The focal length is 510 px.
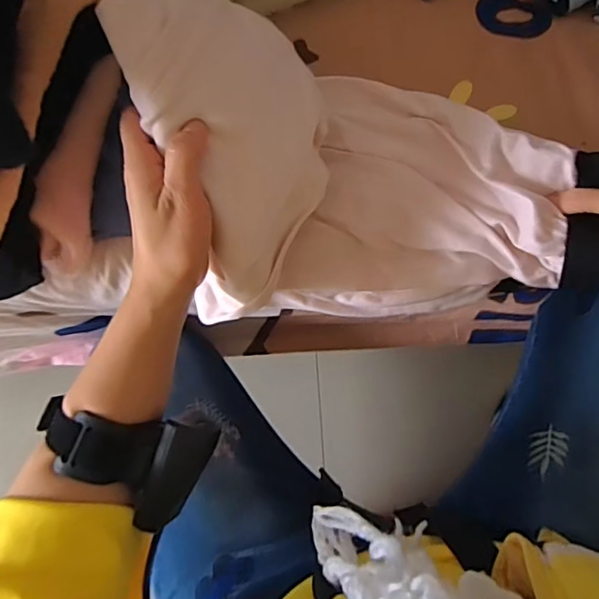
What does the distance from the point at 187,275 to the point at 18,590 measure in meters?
0.18

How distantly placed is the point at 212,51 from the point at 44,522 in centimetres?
29.7

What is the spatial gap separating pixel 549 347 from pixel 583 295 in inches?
2.56

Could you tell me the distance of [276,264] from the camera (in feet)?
1.30

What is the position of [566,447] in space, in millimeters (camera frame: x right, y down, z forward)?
(253, 132, 490)

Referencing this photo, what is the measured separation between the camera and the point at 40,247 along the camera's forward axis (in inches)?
16.24

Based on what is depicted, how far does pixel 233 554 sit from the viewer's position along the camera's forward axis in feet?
1.69

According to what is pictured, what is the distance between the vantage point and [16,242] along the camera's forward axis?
391 millimetres

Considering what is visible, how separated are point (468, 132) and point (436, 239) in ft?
0.32

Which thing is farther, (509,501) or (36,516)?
(509,501)

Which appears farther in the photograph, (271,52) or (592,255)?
(592,255)

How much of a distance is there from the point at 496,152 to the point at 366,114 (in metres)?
0.12

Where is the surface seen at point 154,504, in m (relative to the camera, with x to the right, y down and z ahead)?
(-0.089, 0.123, 0.362)

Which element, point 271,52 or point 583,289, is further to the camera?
point 583,289

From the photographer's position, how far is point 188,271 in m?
0.34

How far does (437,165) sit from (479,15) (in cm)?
20.3

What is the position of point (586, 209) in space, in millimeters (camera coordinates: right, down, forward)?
(232, -74, 383)

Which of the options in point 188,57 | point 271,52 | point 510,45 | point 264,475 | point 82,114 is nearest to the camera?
point 188,57

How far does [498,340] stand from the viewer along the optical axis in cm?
69.7

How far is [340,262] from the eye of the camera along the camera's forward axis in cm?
46.1

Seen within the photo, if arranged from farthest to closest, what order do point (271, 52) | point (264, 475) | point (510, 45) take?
point (264, 475) → point (510, 45) → point (271, 52)

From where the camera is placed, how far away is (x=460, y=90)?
46.8 centimetres

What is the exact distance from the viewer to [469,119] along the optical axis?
410 millimetres
